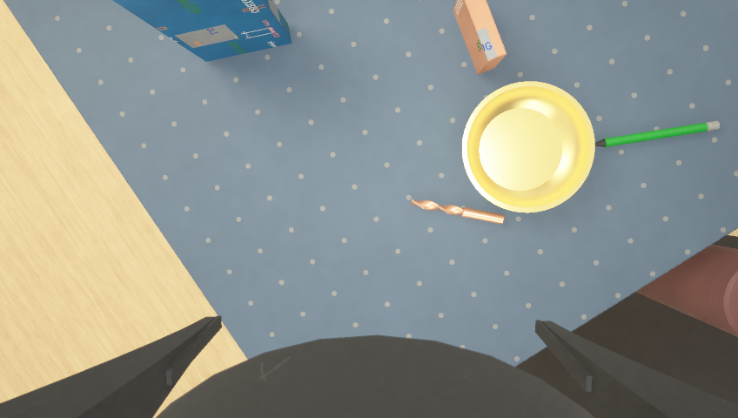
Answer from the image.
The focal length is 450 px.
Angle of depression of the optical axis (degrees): 86
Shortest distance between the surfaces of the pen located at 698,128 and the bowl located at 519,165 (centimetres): 1.9
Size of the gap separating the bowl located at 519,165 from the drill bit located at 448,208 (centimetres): 1.5
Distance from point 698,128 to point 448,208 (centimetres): 25.9
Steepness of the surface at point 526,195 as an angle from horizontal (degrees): 37
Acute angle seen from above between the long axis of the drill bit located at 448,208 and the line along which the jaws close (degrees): 10
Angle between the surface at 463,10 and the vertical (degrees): 1
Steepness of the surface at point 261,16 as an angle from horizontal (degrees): 90
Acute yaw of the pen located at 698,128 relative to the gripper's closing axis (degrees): 9
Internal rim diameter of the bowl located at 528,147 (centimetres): 11.7
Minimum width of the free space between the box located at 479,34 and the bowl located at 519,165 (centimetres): 2.5
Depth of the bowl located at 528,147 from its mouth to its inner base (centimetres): 2.5
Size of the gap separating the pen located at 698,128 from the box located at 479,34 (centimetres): 12.5
